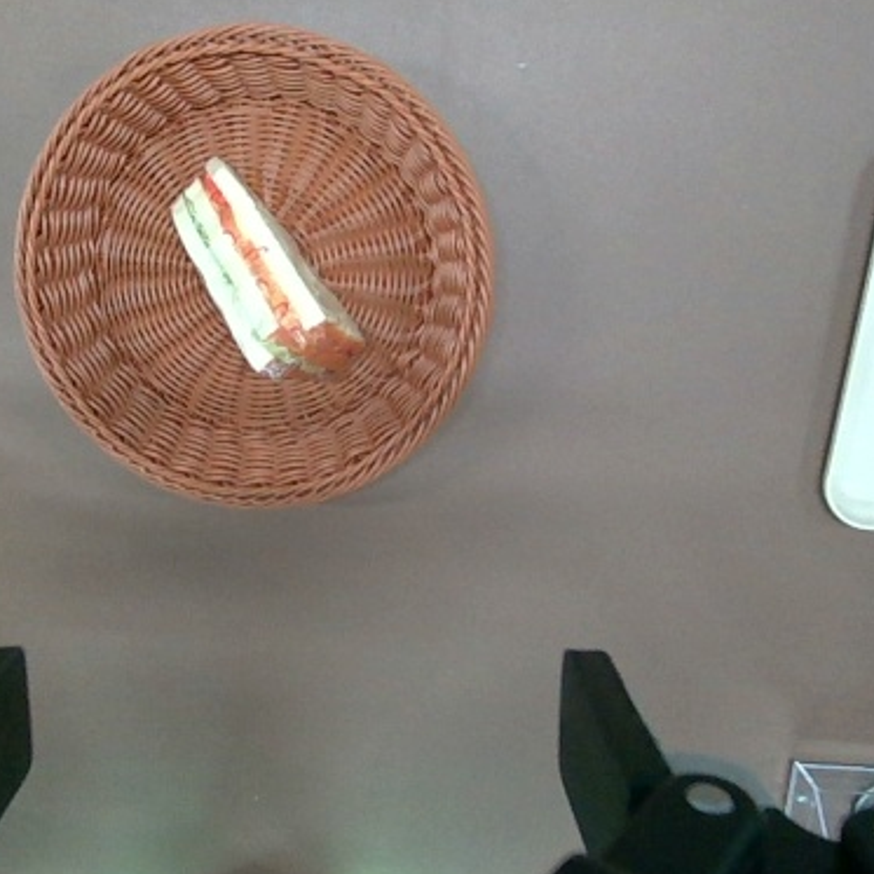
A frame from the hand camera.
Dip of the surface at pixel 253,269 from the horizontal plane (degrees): 41
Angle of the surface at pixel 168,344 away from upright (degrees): 89
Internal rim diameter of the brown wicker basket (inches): 10.8
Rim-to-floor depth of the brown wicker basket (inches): 1.7
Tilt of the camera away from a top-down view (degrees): 16
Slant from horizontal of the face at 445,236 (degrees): 57
